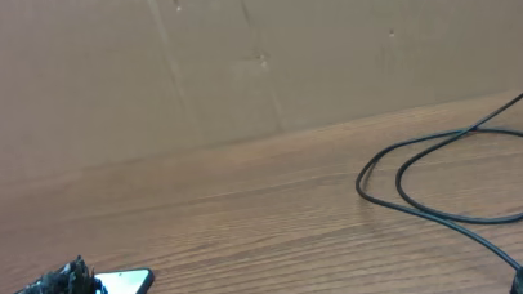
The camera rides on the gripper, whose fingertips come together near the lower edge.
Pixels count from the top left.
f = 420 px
The distance between the lens and the phone at (126, 284) is 40.6 cm.
Relative to the gripper, the phone at (126, 284) is on the left.
